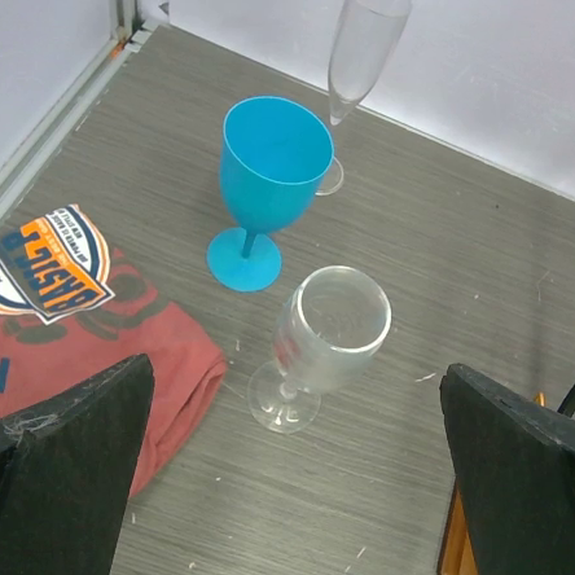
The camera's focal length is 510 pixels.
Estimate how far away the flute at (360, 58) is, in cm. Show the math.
Physical span ~ 4.7 cm
Edge pixels: (332, 49), (384, 66)
Span in the image = sqrt((384 - 332)**2 + (66 - 49)**2) = 55 px
Depth = focal length * physical span / span in the image = 510 * 4.7 / 55 = 43.6 cm
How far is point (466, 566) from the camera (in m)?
0.415
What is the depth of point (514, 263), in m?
0.593
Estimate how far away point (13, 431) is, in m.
0.088
